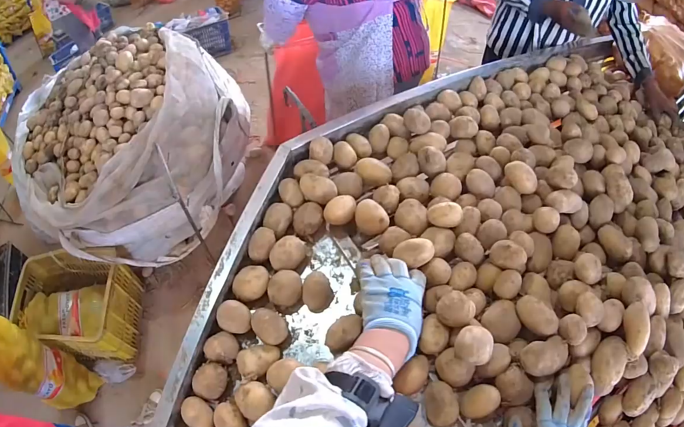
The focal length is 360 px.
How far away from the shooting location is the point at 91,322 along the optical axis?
1.010 metres

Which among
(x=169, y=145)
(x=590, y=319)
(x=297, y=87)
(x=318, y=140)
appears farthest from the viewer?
(x=297, y=87)

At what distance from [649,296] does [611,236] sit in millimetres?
140

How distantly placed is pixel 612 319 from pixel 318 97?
42.14 inches

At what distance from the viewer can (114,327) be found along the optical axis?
1024mm

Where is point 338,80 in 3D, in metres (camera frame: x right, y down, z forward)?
(-0.008, -0.356, 0.916)

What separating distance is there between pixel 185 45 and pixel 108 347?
43.79 inches

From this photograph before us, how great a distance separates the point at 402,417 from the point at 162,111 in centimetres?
103.8

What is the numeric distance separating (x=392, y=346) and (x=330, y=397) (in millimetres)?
123

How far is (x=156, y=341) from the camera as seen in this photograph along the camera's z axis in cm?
120.2

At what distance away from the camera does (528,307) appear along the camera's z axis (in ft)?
1.468

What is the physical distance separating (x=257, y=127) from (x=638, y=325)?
73.28 inches

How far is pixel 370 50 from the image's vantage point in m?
0.819

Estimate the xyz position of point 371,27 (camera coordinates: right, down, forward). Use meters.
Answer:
(0.071, -0.446, 0.773)

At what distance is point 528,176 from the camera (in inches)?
22.33

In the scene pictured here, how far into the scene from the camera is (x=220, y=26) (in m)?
2.109

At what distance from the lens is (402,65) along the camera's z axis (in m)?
0.854

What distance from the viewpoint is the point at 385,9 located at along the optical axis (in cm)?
74.1

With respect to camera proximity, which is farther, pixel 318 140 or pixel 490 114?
pixel 490 114

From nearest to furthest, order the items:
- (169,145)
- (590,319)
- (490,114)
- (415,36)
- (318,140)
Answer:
(590,319) → (318,140) → (490,114) → (415,36) → (169,145)

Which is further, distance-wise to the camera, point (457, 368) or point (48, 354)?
point (48, 354)

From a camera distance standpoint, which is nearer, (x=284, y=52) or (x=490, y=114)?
(x=490, y=114)

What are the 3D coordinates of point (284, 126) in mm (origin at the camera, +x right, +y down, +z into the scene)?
(-222, -346, 1383)
